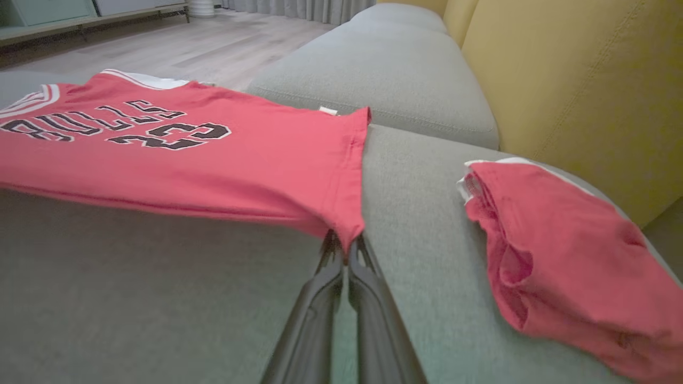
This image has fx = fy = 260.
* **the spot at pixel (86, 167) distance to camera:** 17.8 centimeters.
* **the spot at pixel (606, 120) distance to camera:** 38.3 centimeters.
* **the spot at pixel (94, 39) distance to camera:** 180.5 centimeters.
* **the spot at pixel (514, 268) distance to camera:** 16.4 centimeters.
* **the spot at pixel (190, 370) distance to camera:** 13.1 centimeters.
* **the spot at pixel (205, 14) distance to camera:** 265.4 centimeters.
